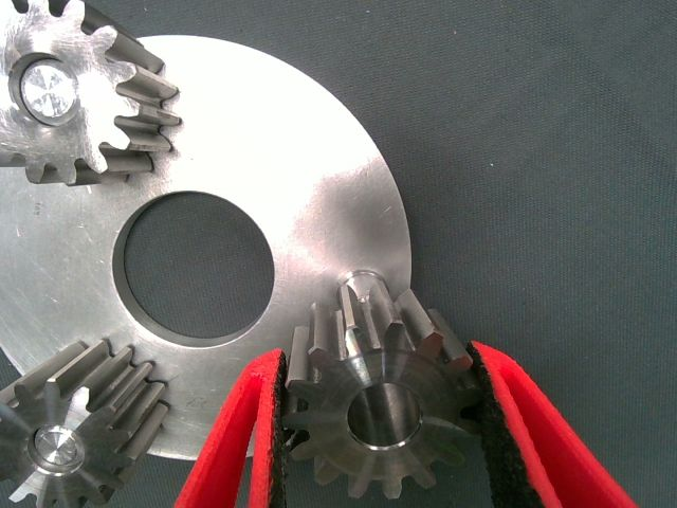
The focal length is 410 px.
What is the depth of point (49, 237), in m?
0.12
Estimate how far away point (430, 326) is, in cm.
8.5
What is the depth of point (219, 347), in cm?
13.8
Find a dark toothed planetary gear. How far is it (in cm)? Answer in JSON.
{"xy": [382, 383], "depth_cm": 8.9}
